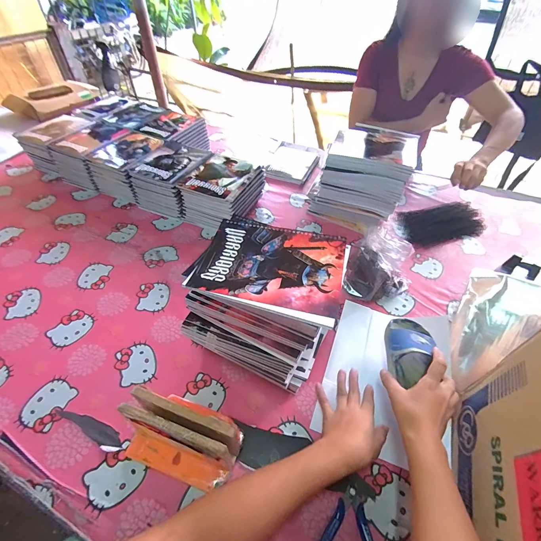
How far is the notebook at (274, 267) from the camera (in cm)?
41.1
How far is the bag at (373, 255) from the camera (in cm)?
62.2
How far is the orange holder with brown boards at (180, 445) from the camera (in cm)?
41.8
